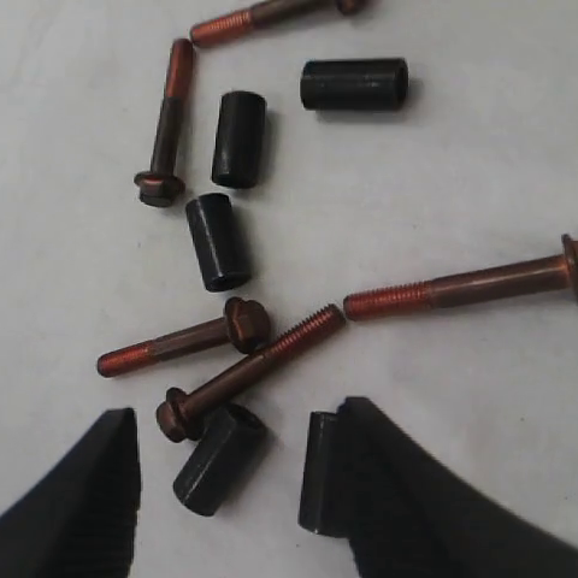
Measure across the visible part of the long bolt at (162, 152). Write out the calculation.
Physical size ≈ 5.9 cm
Edges: (158, 206), (169, 63)
Apparent size = √((169 - 158)² + (206 - 63)²) = 143 px
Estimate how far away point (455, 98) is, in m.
0.19
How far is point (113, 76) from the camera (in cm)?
25.5
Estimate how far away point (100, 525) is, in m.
0.09
